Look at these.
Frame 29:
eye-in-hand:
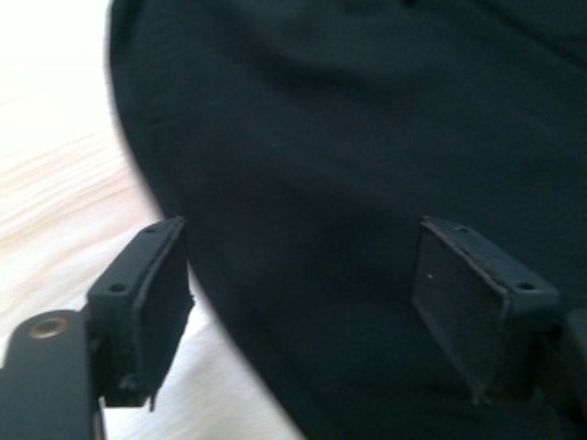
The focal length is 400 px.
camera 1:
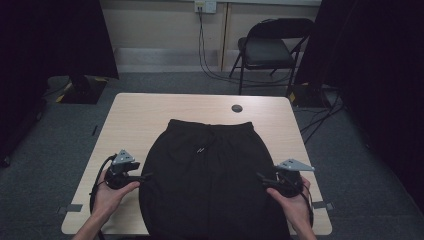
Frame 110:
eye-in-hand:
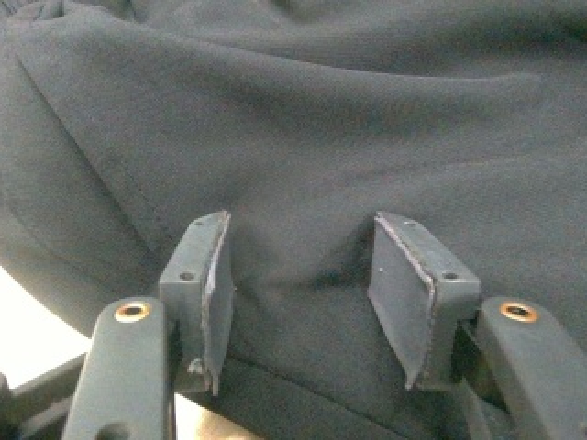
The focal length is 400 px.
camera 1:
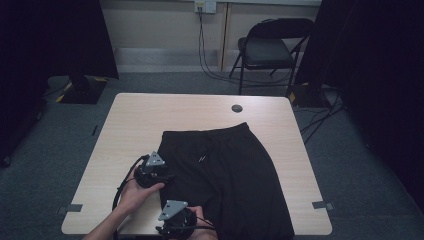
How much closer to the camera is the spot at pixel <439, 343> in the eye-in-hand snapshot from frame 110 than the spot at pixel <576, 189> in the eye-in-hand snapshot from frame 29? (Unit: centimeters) 11.4 centimetres
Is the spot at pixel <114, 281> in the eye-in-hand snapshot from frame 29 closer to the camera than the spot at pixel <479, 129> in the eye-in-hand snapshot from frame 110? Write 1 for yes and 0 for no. 1
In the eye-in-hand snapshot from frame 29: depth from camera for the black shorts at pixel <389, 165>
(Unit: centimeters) 18.5 centimetres
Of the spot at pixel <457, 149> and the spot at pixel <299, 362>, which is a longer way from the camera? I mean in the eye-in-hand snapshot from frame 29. The spot at pixel <457, 149>
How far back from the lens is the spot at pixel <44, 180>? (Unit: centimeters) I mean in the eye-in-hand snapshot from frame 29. 15.9 centimetres
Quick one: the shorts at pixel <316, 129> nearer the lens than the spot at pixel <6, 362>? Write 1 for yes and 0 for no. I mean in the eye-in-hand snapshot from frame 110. 0
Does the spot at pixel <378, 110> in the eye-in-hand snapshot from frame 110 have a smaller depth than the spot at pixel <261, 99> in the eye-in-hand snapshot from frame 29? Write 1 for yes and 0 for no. 1
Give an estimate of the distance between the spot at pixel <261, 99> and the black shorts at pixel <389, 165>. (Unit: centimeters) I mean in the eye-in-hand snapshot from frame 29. 6.9 centimetres
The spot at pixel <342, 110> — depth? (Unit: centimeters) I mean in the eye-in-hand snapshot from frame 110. 16.4 centimetres
